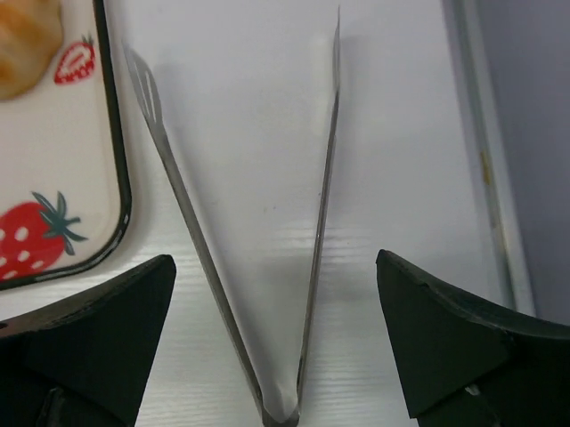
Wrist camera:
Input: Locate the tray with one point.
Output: 53,178
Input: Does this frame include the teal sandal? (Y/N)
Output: N
